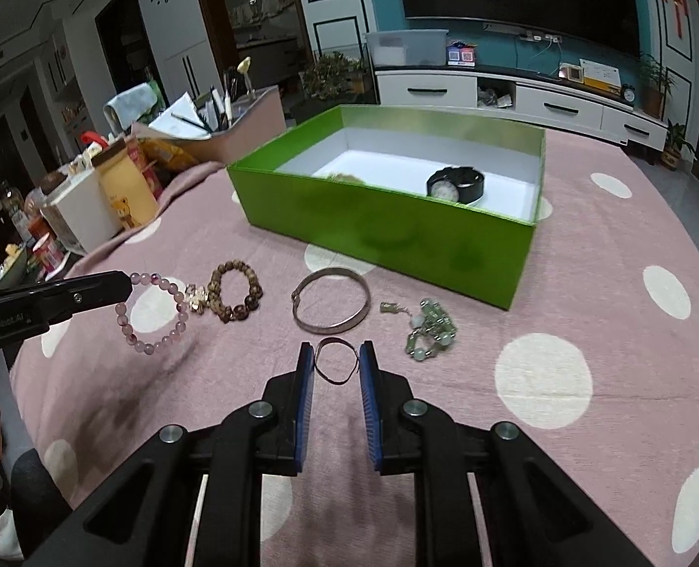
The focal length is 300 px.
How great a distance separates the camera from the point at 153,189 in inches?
17.16

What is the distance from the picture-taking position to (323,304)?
22.4 centimetres

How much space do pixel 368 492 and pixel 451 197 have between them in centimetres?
25.1

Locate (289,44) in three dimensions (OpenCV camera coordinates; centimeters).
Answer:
(-72.9, -299.1, 285.2)

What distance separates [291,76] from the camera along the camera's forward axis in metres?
3.110

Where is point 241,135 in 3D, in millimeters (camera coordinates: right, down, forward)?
(-185, -257, 455)

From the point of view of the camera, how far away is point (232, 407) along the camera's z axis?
17.3 centimetres

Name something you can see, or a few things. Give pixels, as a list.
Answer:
- pink bead bracelet (153, 312)
- thin ring (337, 361)

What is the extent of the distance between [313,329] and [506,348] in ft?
0.428

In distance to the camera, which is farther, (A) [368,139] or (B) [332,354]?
(A) [368,139]

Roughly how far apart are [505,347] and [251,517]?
0.177m

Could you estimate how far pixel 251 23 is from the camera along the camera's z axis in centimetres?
271.6

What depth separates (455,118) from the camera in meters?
0.297

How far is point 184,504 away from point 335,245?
0.224m

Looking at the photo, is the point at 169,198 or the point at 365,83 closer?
the point at 169,198

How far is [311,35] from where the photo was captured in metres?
1.579

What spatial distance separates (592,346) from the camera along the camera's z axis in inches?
6.19

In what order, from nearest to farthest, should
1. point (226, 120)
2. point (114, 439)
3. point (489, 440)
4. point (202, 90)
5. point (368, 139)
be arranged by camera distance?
point (489, 440) → point (114, 439) → point (368, 139) → point (226, 120) → point (202, 90)
